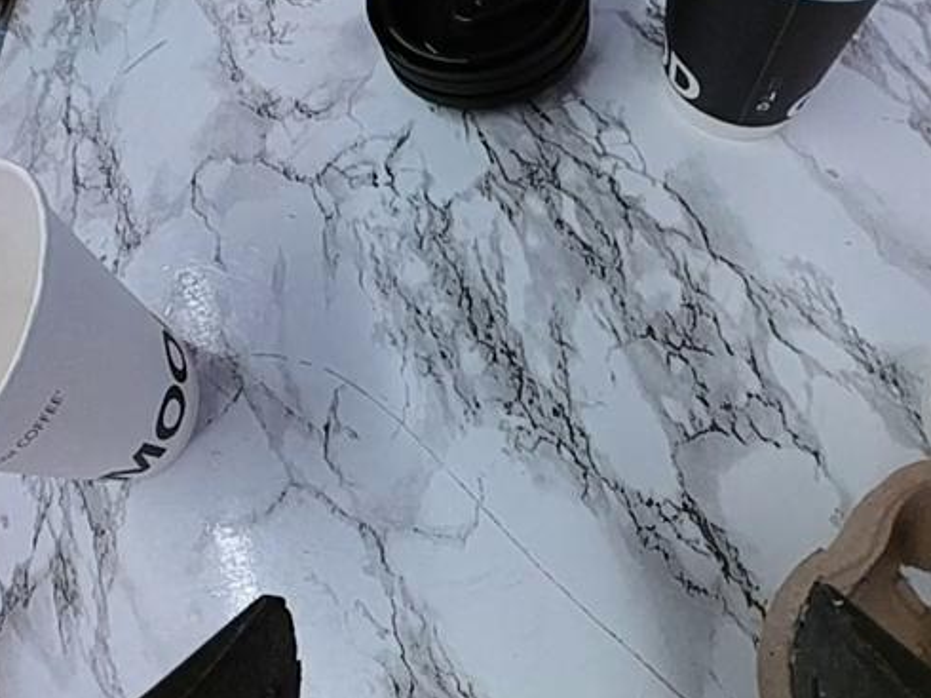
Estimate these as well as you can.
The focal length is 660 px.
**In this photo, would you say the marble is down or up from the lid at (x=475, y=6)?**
Down.

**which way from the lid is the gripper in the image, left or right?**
Right.

